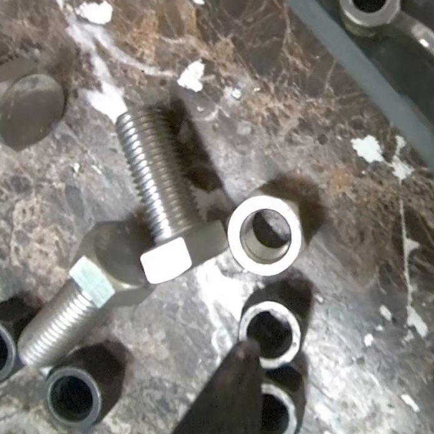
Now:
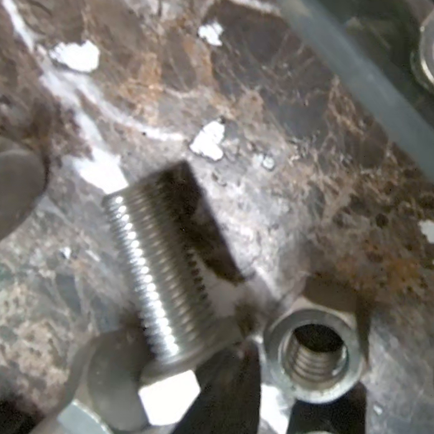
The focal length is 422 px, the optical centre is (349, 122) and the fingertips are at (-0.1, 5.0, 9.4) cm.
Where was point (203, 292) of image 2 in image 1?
[189, 189]
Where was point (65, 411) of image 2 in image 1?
[77, 271]
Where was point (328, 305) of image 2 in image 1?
[278, 197]
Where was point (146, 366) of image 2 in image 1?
[144, 246]
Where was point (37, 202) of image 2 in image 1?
[56, 126]
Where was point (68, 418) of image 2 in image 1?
[80, 276]
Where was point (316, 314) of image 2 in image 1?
[267, 202]
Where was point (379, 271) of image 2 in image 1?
[320, 179]
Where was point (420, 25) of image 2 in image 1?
out of view
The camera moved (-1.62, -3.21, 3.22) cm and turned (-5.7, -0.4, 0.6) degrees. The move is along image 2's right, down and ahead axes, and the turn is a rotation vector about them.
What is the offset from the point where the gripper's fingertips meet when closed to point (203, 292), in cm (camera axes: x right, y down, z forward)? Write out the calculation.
Match in image 1: (189, 189)
Lens distortion: small
Corrected for the turn = (189, 189) rotated by (5.7, 0.4, -0.6) degrees = (195, 148)
Shift in y = 148 − 292 = -144 px
Pixels from centre = 148 − 122 = 26 px
Depth = (focal length × move down − pixels from centre × move ahead) ÷ shift = (422 × (-3.21) − 26 × 3.22) ÷ (-144) = (-1354.62 − 83.72) ÷ (-144) = -1438.34 ÷ (-144) = 10.0 cm
Right of the camera ≈ -3.4 cm
Down from the camera ≈ 3.8 cm
Offset = (right, down, depth) − fingertips = (-3.4, 3.8, 10.0) − (-0.1, 5.0, 9.4) = (-3.3, -1.2, 0.6) cm
Between the fingers? maybe
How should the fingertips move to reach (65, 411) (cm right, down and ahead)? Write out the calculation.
Match in image 1: (77, 271)
Lens distortion: small
Corrected for the turn = (77, 271) rotated by (5.7, 0.4, -0.6) degrees = (90, 227)
Shift in y = 227 − 411 = -184 px
Pixels from centre = 227 − 122 = 105 px
Depth = (focal length × move down − pixels from centre × move ahead) ÷ shift = (422 × (-3.21) − 105 × 3.22) ÷ (-184) = (-1354.62 − 338.1) ÷ (-184) = -1692.72 ÷ (-184) = 9.2 cm
Right of the camera ≈ -6.2 cm
Down from the camera ≈ 5.9 cm
Offset = (right, down, depth) − fingertips = (-6.2, 5.9, 9.2) − (-0.1, 5.0, 9.4) = (-6.1, 0.9, -0.2) cm
Between the fingers? no
